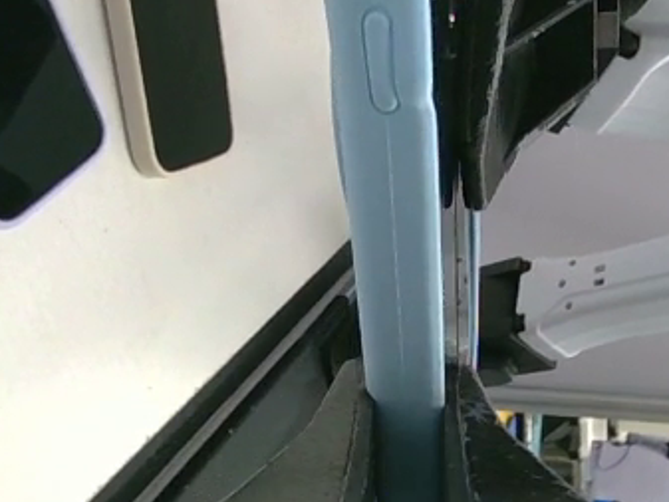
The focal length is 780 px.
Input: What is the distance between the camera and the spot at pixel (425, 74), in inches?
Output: 3.6 in
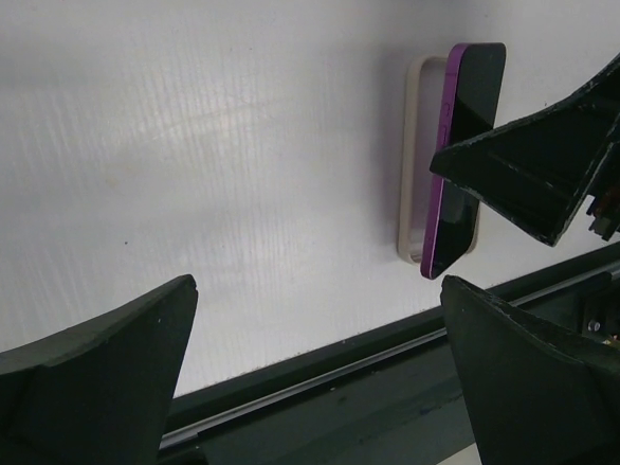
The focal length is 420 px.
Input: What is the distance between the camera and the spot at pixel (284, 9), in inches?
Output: 9.2 in
